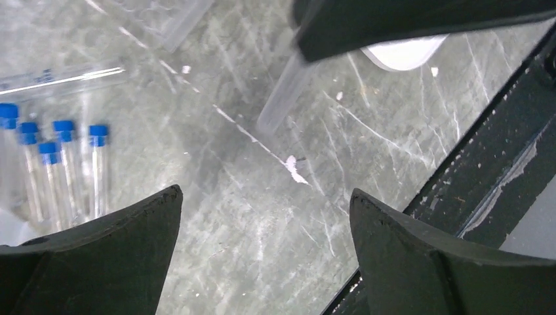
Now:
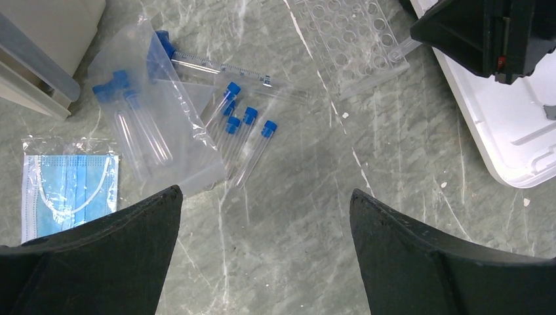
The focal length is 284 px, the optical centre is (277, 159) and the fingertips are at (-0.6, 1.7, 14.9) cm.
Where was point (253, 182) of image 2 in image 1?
[120, 202]
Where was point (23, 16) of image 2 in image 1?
out of view
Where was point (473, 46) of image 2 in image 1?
out of view
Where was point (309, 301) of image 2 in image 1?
[249, 286]
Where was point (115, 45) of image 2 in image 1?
out of view
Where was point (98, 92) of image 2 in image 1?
out of view
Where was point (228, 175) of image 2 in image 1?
[83, 210]
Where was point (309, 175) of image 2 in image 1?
[179, 162]
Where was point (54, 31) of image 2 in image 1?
out of view
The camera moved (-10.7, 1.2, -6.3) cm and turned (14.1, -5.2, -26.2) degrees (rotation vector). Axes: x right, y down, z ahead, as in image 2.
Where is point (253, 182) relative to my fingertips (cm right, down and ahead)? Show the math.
In image 1: (120, 202)
Lens distortion: small
With the camera's turn undone = (120, 202) rotated by (-14.1, 5.2, 26.2) degrees = (128, 201)
Disparity in x = 128 - 253 = -125 px
Pixels from centre = 128 - 277 = -149 px
Depth = (focal length * move right - pixels from centre * move ahead) / disparity = (284 * (-10.7) - (-149) * (-6.3)) / (-125) = (-3038.8 - 938.7) / (-125) = -3977.5 / (-125) = 31.8 cm
Right of the camera = (x - centre x) * depth / focal length = (253 - 277) * 31.8 / 284 = -2.7 cm
Down from the camera = (y - centre y) * depth / focal length = (182 - 159) * 31.8 / 284 = 2.6 cm
Offset = (right, down, depth) - fingertips = (-2.7, 2.6, 31.8) - (-0.6, 1.7, 14.9) = (-2.1, 0.9, 16.9) cm
Would closing now pinch that exact spot? no
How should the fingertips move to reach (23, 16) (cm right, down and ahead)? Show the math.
In image 1: out of view, so can't triangulate
Estimated depth ≈ 21.3 cm
Right of the camera ≈ -19.2 cm
Down from the camera ≈ -10.8 cm
Offset = (right, down, depth) - fingertips = (-19.2, -10.8, 21.3) - (-0.6, 1.7, 14.9) = (-18.6, -12.5, 6.4) cm
Would closing now pinch that exact spot? no
